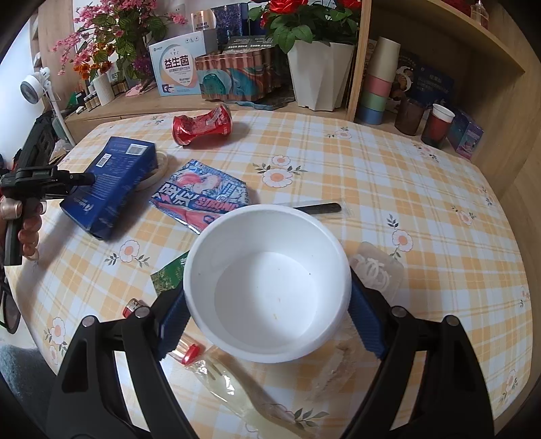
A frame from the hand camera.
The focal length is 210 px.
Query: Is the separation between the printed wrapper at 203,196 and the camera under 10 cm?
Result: Nope.
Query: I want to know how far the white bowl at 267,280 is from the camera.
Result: 12.5 cm.
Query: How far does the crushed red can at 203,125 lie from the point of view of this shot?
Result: 31.0 cm.
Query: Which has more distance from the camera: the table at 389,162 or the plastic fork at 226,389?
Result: The table.
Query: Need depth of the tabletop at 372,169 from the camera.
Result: 29.0 cm.
